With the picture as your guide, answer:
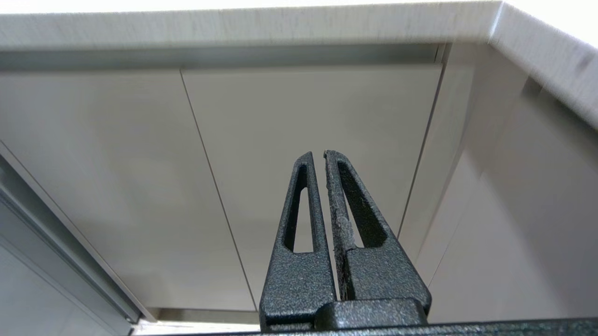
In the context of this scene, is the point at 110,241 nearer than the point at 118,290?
Yes

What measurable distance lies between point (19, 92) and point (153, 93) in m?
0.19

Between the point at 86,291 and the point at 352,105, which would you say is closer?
the point at 352,105

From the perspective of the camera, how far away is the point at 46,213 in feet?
1.82

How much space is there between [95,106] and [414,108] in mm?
452

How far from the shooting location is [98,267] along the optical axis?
68.6 centimetres

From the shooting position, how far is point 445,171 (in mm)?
461

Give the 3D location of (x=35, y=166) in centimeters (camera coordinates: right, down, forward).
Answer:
(-45.4, -0.4, 51.0)

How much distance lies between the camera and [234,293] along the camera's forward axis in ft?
2.35

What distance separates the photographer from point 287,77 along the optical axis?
1.271 ft

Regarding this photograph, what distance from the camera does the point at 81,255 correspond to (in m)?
0.64

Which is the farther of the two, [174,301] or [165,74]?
[174,301]

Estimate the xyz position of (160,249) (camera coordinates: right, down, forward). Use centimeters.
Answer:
(-29.5, 17.1, 63.2)

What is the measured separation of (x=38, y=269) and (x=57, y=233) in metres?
0.07

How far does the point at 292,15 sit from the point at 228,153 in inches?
9.86

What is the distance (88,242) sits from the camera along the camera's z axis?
0.63 m

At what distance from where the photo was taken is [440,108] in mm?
392
